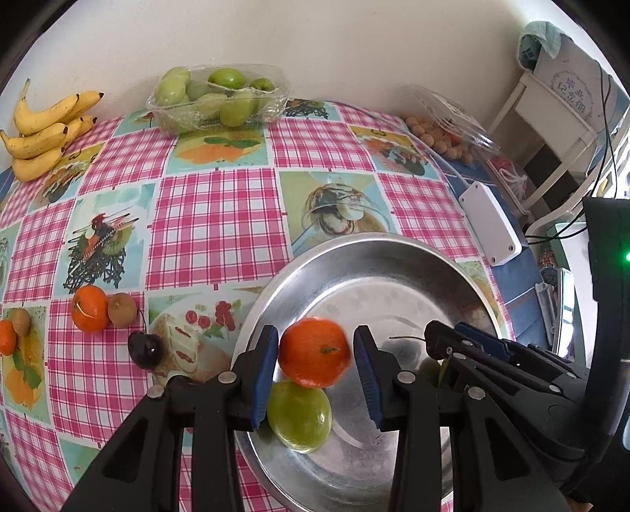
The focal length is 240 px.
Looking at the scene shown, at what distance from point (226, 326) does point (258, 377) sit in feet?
0.316

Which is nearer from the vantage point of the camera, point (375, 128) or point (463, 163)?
point (375, 128)

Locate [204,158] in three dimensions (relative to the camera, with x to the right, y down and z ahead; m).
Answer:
(-0.121, -0.125, 0.228)

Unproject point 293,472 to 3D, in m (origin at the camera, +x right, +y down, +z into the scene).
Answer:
(-0.013, 0.132, 0.117)

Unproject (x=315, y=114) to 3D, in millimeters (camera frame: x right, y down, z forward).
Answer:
(2, -244, 321)

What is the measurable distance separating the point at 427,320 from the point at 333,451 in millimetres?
140

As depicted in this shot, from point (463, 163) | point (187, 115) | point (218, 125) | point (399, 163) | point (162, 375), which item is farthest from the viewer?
point (463, 163)

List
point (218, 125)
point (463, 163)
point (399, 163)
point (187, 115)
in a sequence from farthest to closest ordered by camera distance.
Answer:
point (463, 163), point (399, 163), point (218, 125), point (187, 115)

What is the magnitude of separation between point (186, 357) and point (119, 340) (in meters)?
0.061

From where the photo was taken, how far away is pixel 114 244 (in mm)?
166

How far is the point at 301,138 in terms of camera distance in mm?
278

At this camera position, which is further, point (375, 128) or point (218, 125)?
point (375, 128)

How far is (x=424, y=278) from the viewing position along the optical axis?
0.208 m

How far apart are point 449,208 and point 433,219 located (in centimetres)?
4.9

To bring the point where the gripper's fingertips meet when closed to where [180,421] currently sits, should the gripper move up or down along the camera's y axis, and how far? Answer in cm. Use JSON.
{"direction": "down", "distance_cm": 1.6}

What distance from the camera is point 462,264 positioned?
248 mm

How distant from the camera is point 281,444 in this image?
129 millimetres

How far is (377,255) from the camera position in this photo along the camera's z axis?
195mm

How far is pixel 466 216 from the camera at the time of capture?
29.3 centimetres

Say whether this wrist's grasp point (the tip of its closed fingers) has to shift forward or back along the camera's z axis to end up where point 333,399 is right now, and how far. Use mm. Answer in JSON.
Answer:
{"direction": "forward", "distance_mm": 28}

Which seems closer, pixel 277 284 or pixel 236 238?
pixel 277 284

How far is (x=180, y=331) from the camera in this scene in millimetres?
154

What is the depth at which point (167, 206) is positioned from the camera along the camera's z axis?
0.639 ft

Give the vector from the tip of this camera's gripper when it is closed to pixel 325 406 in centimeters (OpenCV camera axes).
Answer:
(0.7, 4.8, 0.0)

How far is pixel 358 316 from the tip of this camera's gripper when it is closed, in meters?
0.070

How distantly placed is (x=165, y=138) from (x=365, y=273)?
30.0cm

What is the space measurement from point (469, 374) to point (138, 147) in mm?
387
